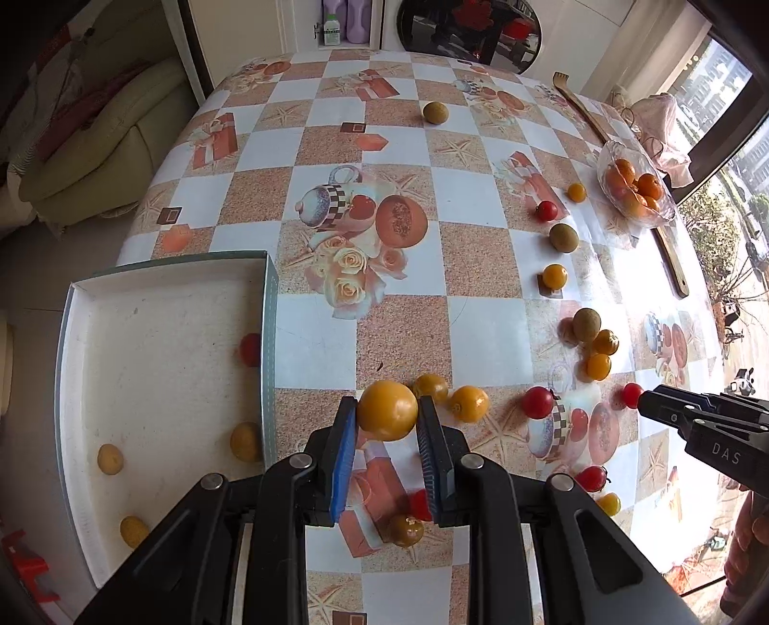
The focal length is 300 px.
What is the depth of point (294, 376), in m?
0.189
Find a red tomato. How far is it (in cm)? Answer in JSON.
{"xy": [538, 400], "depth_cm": 17.7}
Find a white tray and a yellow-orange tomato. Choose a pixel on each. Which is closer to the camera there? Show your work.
White tray: at (153, 378), depth ≈ 17.0 cm
Yellow-orange tomato: at (385, 413), depth ≈ 10.8 cm
Compare the depths: 10.8 < 17.0
Closer to the camera: yellow-orange tomato
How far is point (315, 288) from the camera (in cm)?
20.7
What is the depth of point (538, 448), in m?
0.185
